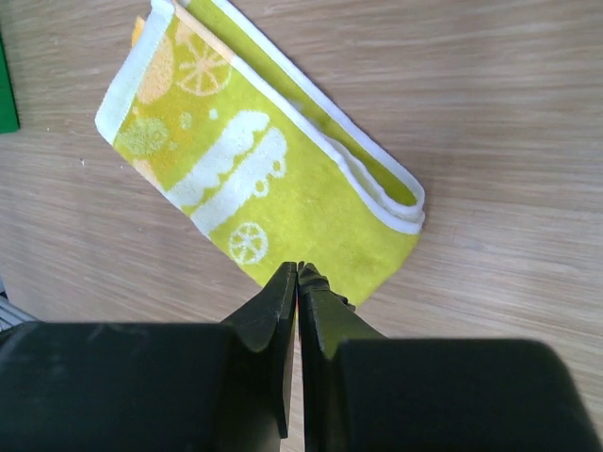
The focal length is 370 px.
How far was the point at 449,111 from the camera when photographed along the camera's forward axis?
186 millimetres

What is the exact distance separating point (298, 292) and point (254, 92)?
0.15 m

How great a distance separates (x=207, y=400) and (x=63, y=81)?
1.384 feet

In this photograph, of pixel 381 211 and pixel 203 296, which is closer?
pixel 381 211

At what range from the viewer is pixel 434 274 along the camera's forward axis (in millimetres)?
216

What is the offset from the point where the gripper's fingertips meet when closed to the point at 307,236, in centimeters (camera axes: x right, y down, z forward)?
(0.6, -1.1, 9.1)

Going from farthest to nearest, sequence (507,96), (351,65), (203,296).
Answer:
1. (203,296)
2. (351,65)
3. (507,96)

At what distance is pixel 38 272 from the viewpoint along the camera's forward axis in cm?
52.6

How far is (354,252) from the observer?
221 mm

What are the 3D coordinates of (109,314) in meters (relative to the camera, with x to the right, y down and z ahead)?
(-0.236, 0.108, 0.448)

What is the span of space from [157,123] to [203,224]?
0.08 m

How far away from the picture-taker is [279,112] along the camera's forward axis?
0.22 m

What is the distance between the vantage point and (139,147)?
0.28 meters

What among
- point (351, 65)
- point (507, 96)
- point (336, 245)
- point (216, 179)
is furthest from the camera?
point (216, 179)

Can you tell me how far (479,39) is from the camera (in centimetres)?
17.0

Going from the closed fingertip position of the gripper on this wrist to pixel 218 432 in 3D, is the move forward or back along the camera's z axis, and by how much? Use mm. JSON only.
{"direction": "back", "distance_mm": 116}

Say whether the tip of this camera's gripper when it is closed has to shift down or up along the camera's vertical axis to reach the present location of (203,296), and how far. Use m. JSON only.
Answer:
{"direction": "down", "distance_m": 0.047}

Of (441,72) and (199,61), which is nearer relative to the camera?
(441,72)

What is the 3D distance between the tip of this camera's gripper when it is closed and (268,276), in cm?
11.6

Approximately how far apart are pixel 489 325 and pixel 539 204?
0.243 feet

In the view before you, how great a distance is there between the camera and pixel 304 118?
0.698 ft

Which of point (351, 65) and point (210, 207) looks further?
point (210, 207)

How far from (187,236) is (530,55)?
10.78 inches

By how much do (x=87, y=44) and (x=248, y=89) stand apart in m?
0.19

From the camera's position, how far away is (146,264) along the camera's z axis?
14.65 inches

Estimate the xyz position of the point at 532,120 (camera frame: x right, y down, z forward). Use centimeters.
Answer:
(10.6, -4.9, 16.9)

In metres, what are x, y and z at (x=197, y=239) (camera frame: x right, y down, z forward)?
(-0.091, 0.012, 0.319)
